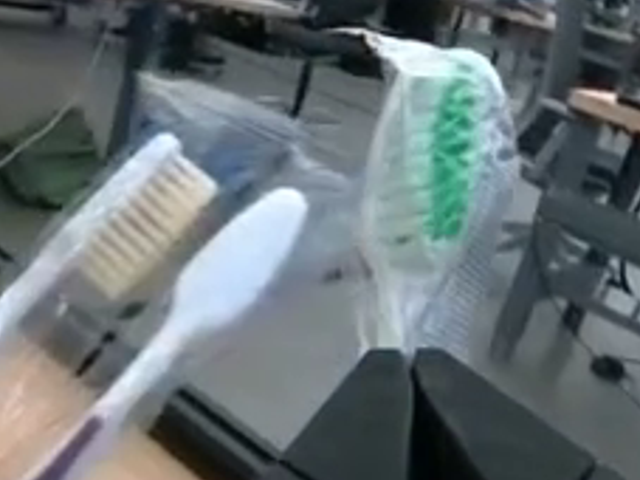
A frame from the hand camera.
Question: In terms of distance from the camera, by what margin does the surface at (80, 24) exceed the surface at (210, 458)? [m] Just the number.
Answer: 4.32

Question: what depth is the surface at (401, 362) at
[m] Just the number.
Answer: 0.10

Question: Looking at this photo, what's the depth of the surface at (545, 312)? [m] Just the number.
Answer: 3.08

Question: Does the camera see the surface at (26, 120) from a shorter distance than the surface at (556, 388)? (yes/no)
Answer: no

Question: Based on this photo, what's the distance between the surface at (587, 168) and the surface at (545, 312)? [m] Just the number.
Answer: 0.54

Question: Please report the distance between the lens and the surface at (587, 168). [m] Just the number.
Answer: 2.80

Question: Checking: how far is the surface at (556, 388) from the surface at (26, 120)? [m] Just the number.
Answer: 1.93

